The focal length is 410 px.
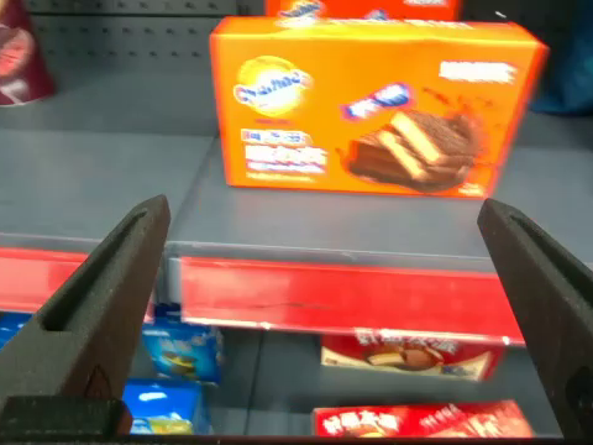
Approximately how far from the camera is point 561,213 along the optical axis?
264mm

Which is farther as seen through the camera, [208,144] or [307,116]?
[208,144]

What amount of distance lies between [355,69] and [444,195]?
0.370 ft

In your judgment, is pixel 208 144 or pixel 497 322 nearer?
pixel 497 322

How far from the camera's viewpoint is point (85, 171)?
301mm

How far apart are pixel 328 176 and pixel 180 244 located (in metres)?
0.107

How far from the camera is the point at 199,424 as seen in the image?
48.2cm

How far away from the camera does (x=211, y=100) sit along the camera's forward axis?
1.309ft

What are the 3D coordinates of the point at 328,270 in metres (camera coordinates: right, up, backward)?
(0.018, -0.027, -0.228)

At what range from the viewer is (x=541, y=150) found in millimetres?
329

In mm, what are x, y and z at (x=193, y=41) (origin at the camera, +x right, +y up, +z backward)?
(-115, 201, -444)

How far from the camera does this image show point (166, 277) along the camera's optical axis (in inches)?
9.43

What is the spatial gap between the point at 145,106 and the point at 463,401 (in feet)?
1.890

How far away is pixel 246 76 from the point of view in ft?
0.751

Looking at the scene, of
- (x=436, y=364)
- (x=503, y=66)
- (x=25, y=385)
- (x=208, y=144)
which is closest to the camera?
(x=25, y=385)

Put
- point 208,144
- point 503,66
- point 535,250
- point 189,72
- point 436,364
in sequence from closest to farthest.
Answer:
point 535,250 → point 503,66 → point 208,144 → point 189,72 → point 436,364

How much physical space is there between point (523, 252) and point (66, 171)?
309 millimetres

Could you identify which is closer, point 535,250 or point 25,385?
point 25,385

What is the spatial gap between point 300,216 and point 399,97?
0.095 m

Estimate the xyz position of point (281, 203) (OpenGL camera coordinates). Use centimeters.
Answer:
(-1.1, 1.3, -27.4)

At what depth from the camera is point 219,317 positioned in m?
0.244

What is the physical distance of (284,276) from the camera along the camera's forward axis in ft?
0.760

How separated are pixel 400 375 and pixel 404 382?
12 millimetres
